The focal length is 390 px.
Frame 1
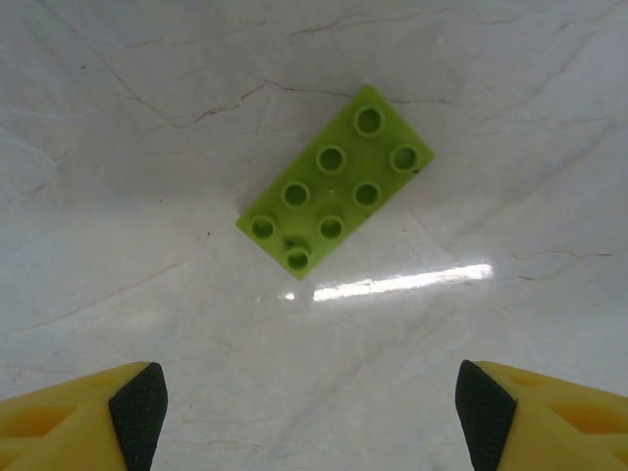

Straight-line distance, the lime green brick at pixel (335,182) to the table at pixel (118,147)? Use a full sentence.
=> Measured in 3D, the distance from the lime green brick at pixel (335,182) to the table at pixel (118,147) is 7.8cm.
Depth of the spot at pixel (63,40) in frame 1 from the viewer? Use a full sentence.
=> Measured from the camera, the spot at pixel (63,40) in frame 1 is 12.3cm away.
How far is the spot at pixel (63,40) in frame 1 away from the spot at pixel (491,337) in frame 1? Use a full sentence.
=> The straight-line distance between the spot at pixel (63,40) in frame 1 and the spot at pixel (491,337) in frame 1 is 18.8cm.
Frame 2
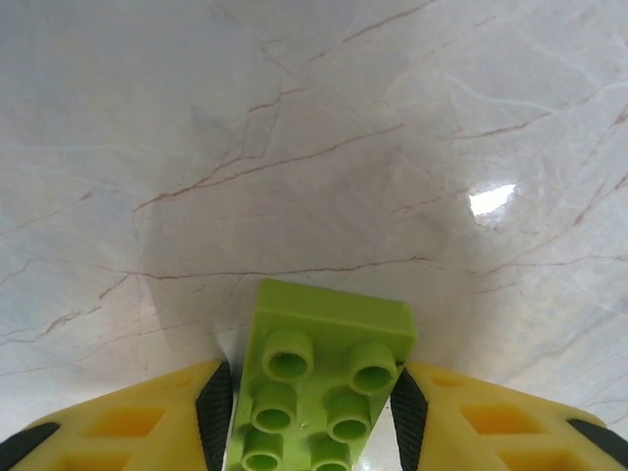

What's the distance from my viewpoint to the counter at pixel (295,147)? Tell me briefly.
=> The depth at the counter at pixel (295,147) is 6.4cm.
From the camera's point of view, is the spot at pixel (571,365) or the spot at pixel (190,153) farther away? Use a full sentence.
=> Out of the spot at pixel (190,153) and the spot at pixel (571,365), the one further from the camera is the spot at pixel (571,365).
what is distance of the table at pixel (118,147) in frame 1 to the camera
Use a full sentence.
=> The depth at the table at pixel (118,147) in frame 1 is 13.5cm.
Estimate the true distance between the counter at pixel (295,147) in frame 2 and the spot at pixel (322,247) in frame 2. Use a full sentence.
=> As the crow flies, the counter at pixel (295,147) in frame 2 to the spot at pixel (322,247) in frame 2 is 2.0cm.
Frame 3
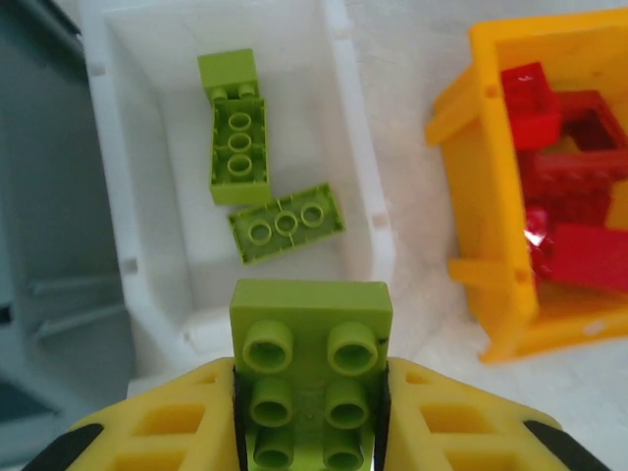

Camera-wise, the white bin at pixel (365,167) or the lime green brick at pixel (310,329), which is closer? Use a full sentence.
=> Between the white bin at pixel (365,167) and the lime green brick at pixel (310,329), the lens is nearest to the lime green brick.
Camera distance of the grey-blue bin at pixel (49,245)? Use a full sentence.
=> Measured from the camera, the grey-blue bin at pixel (49,245) is 15.7cm away.
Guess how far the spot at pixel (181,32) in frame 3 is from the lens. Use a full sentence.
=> The depth of the spot at pixel (181,32) in frame 3 is 19.6cm.
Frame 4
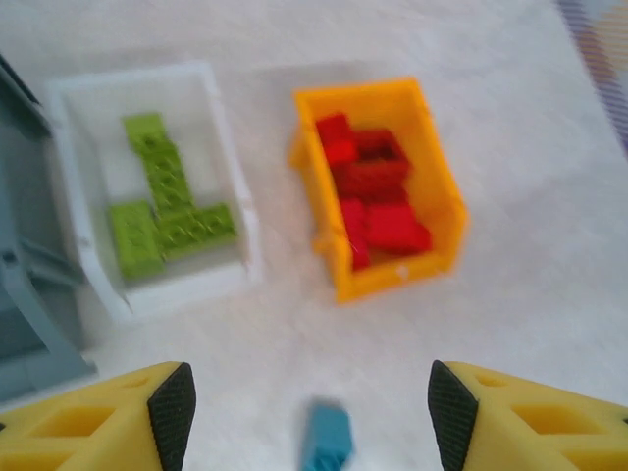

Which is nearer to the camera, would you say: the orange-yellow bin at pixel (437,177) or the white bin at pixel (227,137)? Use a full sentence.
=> Comparing the orange-yellow bin at pixel (437,177) and the white bin at pixel (227,137), the smaller distance from the camera belongs to the white bin.
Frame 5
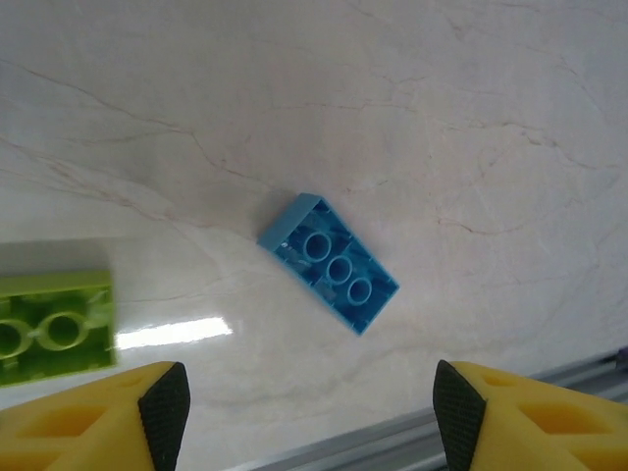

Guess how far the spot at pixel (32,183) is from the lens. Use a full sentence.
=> Seen from the camera, the spot at pixel (32,183) lies at a depth of 13.4cm.
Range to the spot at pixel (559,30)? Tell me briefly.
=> The depth at the spot at pixel (559,30) is 23.8cm.
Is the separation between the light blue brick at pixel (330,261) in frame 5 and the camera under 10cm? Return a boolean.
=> False
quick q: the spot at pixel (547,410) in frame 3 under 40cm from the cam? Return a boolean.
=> True
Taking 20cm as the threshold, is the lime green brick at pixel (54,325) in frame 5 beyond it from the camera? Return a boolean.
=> False
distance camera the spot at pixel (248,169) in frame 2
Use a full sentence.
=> The distance between the lens and the spot at pixel (248,169) in frame 2 is 6.6cm.
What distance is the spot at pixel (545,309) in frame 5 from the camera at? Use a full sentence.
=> The camera is separated from the spot at pixel (545,309) in frame 5 by 28.6cm.
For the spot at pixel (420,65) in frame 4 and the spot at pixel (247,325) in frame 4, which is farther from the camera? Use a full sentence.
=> Checking the spot at pixel (420,65) in frame 4 against the spot at pixel (247,325) in frame 4, the farther from the camera turns out to be the spot at pixel (420,65) in frame 4.
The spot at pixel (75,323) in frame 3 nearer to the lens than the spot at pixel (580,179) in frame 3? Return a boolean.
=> True
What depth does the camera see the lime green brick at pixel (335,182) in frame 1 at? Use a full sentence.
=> Along the camera's viewing axis, the lime green brick at pixel (335,182) in frame 1 is 12.4cm out.
